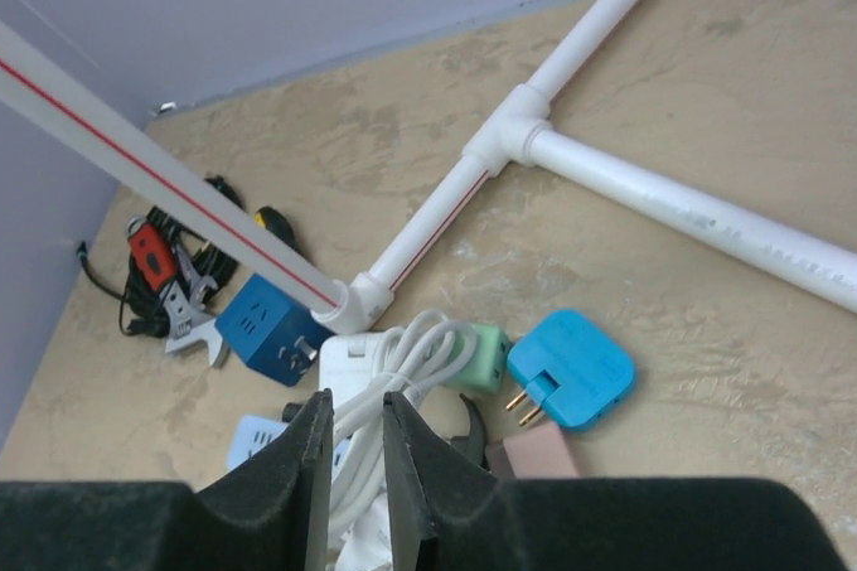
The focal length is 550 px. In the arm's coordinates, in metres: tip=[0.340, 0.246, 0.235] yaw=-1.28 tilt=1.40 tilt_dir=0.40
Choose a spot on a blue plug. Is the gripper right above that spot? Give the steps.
Blue plug: at (572, 371)
Going straight down, the gripper lands at: (561, 530)
Error right in the image ≈ 0.027 m
Error up in the image ≈ 0.083 m
Image right, in the arm's axes = (cos(yaw), sin(yaw)) = (cos(-1.28), sin(-1.28)) = (0.287, -0.958)
Image up, in the arm's axes = (-sin(yaw), cos(yaw)) = (0.958, 0.287)
Move = error right × image right + error up × image up = 0.027 × (0.287, -0.958) + 0.083 × (0.958, 0.287) = (0.087, -0.002) m
New position = tip + move = (0.340, 0.246) + (0.087, -0.002) = (0.427, 0.244) m
Distance to move = √(0.087² + (-0.002)²) = 0.087 m
Lined up (within 0.02 m)? 0.087 ≥ 0.02, so no
